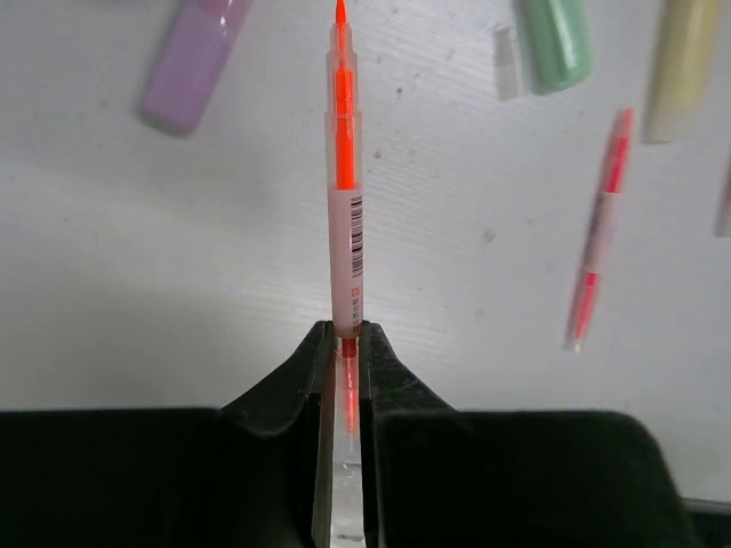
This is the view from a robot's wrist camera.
**Question:** What's the distance between the surface at (636, 291) and the surface at (547, 265) (m)?
**Answer:** 0.073 m

**Question:** The surface at (58, 138) — depth (m)?
**Answer:** 0.188 m

**Question:** How far does the surface at (87, 49) sit from the surface at (395, 90) (m)?
**Answer:** 0.132 m

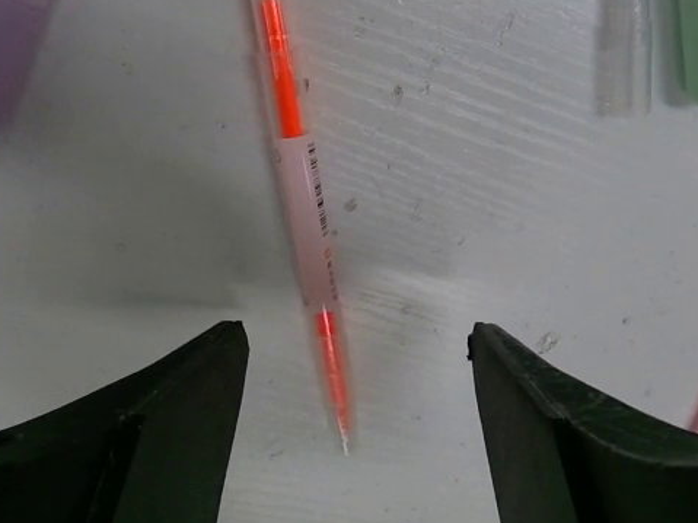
**Question:** What's the distance between the surface at (280, 236) and the surface at (522, 204) (m)?
**Answer:** 0.067 m

**Question:** The surface at (522, 204) — depth (m)?
**Answer:** 0.156 m

**Question:** How far does the surface at (337, 519) sit from the surface at (440, 404) (m)?
**Answer:** 0.059 m

